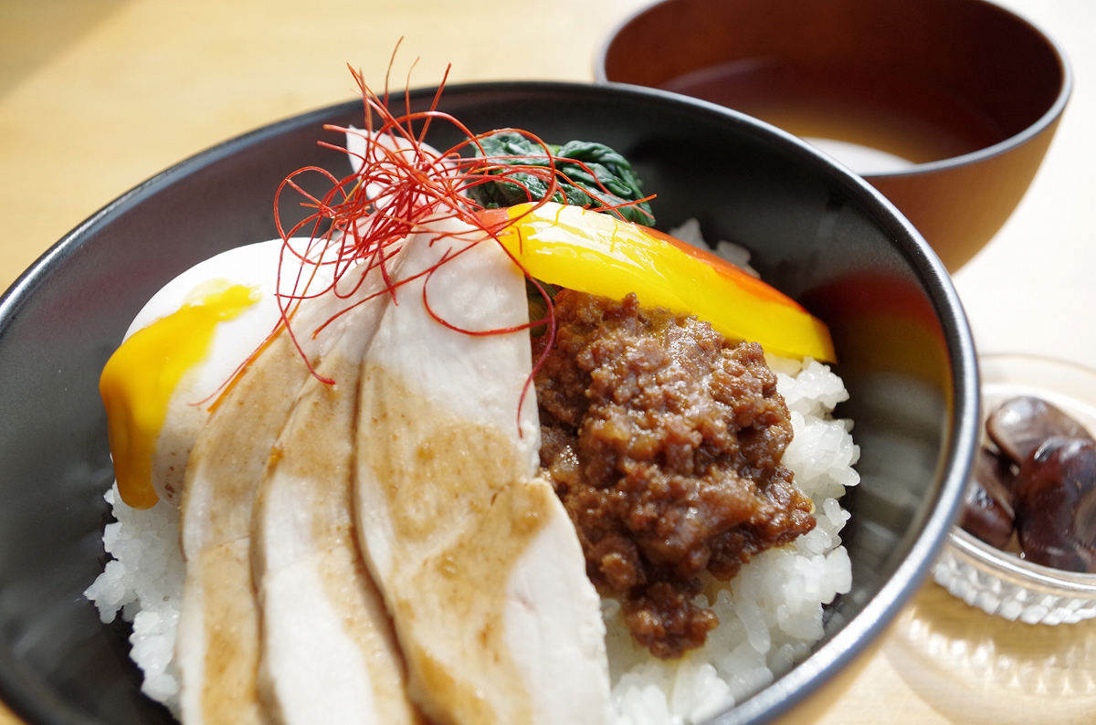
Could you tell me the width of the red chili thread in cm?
5.6 cm
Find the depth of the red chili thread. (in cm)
17.8 cm
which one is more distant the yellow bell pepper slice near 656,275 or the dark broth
the dark broth
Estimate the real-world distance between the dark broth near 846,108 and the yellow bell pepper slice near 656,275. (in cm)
10.7 cm
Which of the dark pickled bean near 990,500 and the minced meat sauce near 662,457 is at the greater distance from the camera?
the dark pickled bean
